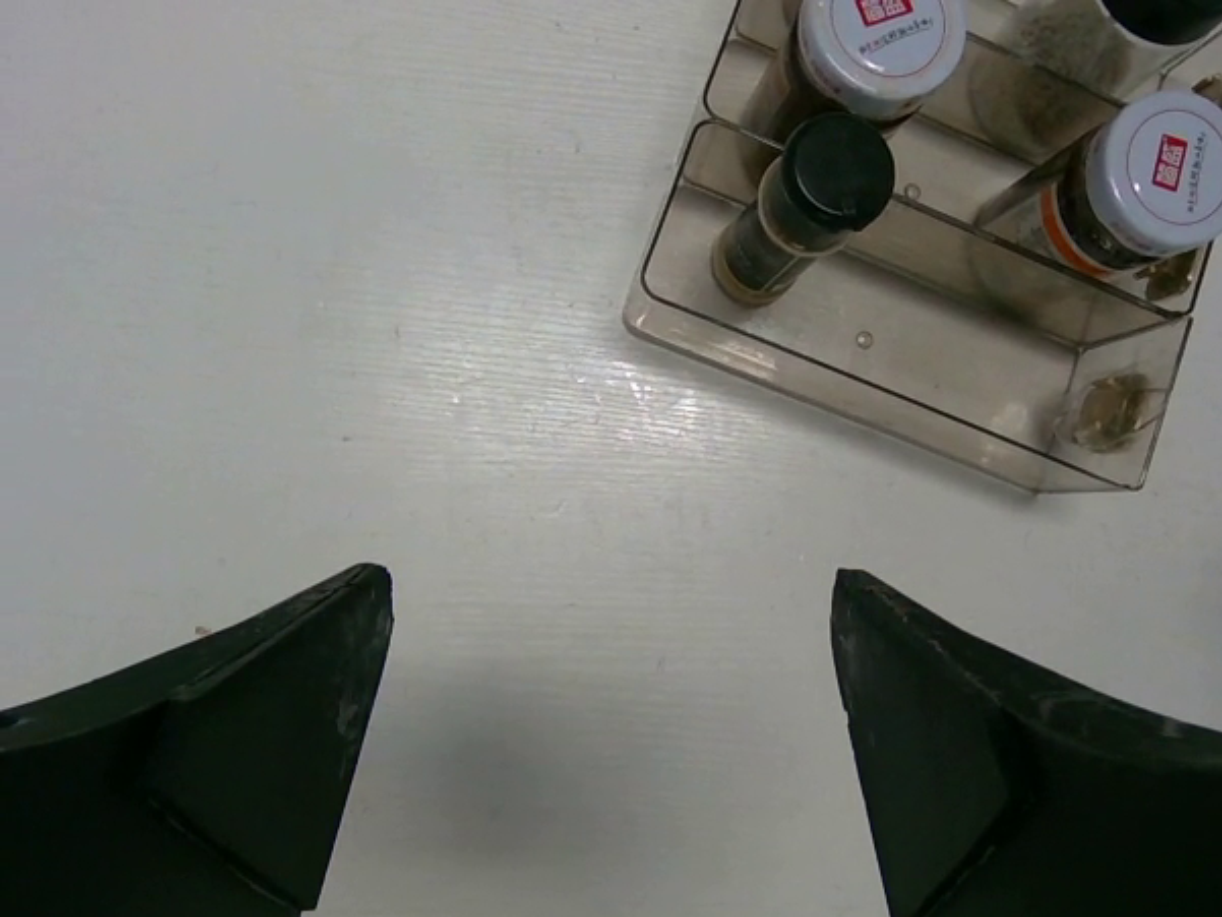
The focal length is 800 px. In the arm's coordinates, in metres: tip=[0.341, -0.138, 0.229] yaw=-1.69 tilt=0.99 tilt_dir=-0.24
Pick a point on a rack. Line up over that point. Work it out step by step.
Rack: pixel (915, 377)
Where the gripper would land: (542, 576)
Gap right in the picture: about 0.180 m
Gap up in the picture: about 0.097 m
Picture right, in the arm's axes = (cos(yaw), sin(yaw)) = (cos(-1.69), sin(-1.69)) = (-0.119, -0.993)
Picture up, in the arm's axes = (-sin(yaw), cos(yaw)) = (0.993, -0.119)
Move = gap right * picture right + gap up * picture up = 0.180 * (-0.119, -0.993) + 0.097 * (0.993, -0.119) = (0.075, -0.190) m
Target = tip + move = (0.341, -0.138) + (0.075, -0.190) = (0.416, -0.328) m
Length of the move = sqrt(0.075^2 + (-0.190)^2) = 0.204 m
Lined up to begin with (within 0.02 m)? 0.204 >= 0.02, so no
